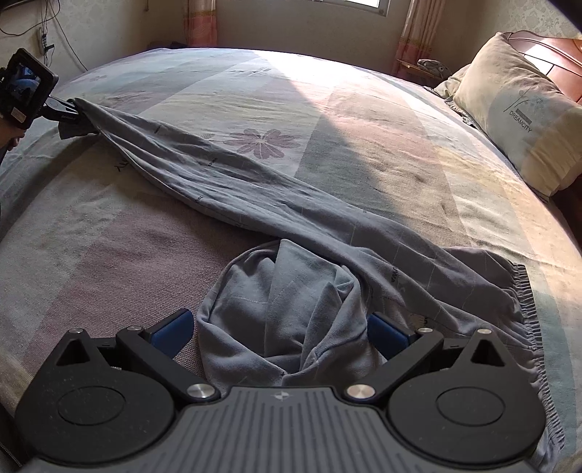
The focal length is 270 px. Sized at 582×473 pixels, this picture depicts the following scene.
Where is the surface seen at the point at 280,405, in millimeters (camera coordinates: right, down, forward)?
(0, 34, 52)

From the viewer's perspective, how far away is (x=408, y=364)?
0.215 ft

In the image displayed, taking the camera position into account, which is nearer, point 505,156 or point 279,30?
point 505,156

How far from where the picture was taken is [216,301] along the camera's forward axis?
202mm

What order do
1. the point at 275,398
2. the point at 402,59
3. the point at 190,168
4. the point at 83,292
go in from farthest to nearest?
1. the point at 402,59
2. the point at 190,168
3. the point at 83,292
4. the point at 275,398

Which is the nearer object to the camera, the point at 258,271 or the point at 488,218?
the point at 258,271

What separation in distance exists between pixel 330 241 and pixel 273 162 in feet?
0.62

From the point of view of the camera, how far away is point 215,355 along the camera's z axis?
0.17 m

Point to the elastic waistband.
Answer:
[523,291]

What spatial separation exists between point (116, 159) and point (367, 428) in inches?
16.33

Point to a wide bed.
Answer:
(363, 145)

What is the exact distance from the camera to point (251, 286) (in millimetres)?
199

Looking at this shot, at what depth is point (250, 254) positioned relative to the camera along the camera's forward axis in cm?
22.1

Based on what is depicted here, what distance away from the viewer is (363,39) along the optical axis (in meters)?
1.70

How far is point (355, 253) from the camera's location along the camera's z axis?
202mm

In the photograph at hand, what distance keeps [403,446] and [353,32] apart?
2.56m

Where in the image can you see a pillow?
(516, 119)

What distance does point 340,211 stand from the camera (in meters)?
0.26

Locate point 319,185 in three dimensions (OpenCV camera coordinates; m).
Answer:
(0.046, -0.080, 0.324)

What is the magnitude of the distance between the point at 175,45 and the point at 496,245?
2733 millimetres
